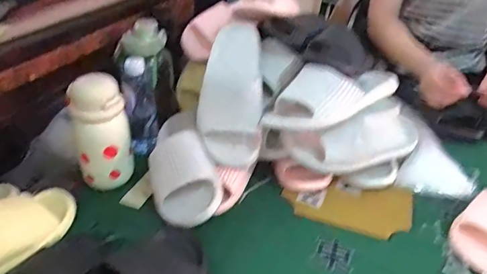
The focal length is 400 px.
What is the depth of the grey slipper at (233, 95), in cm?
66.7
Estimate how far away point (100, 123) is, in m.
0.600
